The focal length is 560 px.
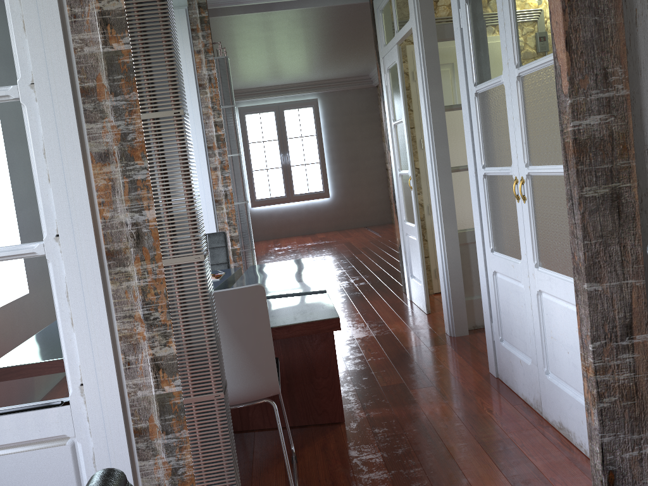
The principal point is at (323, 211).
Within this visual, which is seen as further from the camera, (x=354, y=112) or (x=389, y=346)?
(x=354, y=112)

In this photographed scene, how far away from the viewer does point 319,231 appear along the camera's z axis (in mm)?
11368

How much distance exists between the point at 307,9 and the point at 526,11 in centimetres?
409

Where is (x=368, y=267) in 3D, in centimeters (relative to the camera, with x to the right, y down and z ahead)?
(55, 70, 692)

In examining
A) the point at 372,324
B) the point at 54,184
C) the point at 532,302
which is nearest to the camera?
the point at 54,184

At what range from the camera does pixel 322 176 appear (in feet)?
36.7

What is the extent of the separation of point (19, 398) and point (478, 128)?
7.80 ft

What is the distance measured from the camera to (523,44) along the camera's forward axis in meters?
2.38

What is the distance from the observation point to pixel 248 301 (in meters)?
1.95

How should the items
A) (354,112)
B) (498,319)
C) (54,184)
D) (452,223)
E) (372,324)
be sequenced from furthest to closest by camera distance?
(354,112) → (372,324) → (452,223) → (498,319) → (54,184)

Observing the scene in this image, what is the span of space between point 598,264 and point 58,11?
5.38 feet

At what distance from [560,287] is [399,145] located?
8.79 feet

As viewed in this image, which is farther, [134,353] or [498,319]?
[498,319]

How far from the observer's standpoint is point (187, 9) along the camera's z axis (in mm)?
4535

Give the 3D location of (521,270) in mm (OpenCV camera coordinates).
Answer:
(935, 278, 2650)

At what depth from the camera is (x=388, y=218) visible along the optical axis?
1149 centimetres

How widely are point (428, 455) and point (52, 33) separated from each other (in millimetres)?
2144

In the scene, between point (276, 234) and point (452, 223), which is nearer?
point (452, 223)

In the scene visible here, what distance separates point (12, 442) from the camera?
1573 mm

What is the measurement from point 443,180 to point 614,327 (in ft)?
7.60

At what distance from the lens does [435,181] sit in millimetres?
3858

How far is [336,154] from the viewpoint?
37.1 feet

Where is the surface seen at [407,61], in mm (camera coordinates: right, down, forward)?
(756, -1358, 5051)
